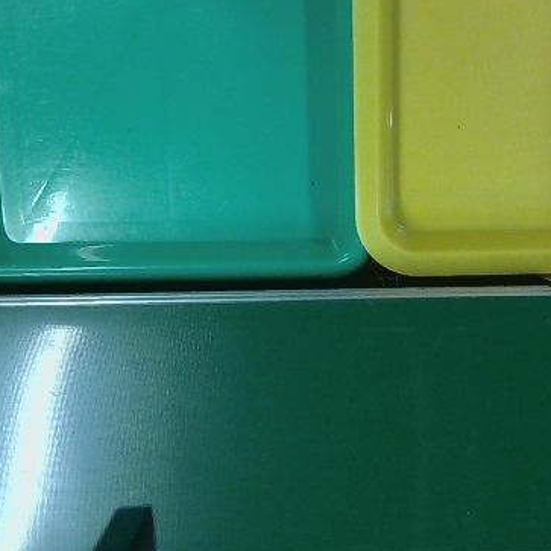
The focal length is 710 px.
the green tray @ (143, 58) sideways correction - left 11.4 cm
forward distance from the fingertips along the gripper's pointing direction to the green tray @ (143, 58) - 28.2 cm
